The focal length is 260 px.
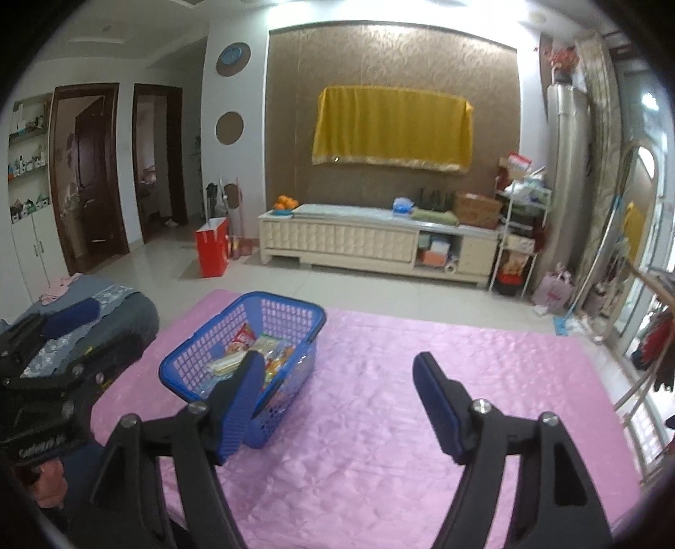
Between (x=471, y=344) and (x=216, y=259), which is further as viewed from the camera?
(x=216, y=259)

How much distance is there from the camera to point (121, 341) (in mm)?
98

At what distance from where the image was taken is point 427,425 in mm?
367

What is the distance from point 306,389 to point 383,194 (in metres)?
1.703

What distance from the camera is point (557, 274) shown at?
52.28 inches

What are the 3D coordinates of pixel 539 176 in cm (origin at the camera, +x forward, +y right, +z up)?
(124.3, 136.5, 74.8)

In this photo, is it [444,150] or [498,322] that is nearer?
[498,322]

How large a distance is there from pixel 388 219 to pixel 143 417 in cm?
157.8

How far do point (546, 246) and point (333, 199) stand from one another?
1642mm

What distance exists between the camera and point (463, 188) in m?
1.682

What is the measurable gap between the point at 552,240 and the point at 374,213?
1.311m

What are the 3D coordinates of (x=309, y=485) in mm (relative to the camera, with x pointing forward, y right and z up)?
(275, -40, -273)

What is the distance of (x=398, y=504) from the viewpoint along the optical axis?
249mm

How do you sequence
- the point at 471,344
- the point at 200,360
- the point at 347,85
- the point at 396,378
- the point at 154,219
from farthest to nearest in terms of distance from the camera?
the point at 154,219, the point at 347,85, the point at 471,344, the point at 396,378, the point at 200,360

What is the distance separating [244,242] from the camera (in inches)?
83.59

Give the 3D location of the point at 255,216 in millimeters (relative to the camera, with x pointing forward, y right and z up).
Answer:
(2085, -721, 596)

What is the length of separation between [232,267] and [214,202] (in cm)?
63.9

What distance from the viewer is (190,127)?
2426mm

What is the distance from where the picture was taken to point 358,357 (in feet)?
1.692

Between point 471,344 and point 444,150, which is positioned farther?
point 444,150

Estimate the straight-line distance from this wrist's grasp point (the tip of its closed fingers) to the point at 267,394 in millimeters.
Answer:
195

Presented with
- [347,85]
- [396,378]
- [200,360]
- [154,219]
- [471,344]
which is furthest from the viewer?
[154,219]

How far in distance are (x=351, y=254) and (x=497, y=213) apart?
106.8 centimetres

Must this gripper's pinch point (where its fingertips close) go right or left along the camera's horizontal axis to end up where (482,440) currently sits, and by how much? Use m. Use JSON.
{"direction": "right", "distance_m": 0.045}

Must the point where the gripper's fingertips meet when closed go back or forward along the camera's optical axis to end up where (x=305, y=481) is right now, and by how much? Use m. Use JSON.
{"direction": "forward", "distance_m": 0.152}

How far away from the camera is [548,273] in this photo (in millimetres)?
1375

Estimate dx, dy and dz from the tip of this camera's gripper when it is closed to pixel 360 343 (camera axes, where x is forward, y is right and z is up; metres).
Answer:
(0.424, 0.045, -0.087)
